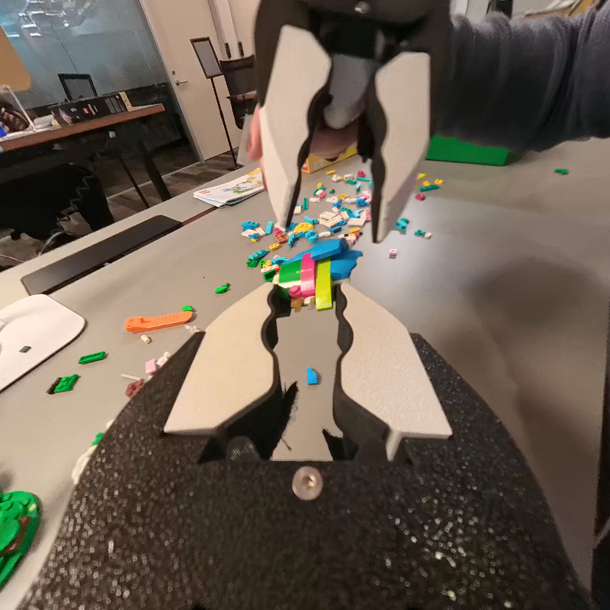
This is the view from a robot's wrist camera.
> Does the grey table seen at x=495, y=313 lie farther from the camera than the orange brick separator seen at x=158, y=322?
No
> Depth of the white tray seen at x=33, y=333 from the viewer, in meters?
0.307 m
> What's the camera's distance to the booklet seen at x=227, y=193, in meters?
0.563 m
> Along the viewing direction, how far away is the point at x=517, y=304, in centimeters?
24.6 cm
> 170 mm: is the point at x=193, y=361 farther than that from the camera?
No
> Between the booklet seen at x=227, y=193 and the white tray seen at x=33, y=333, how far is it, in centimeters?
41.0 cm
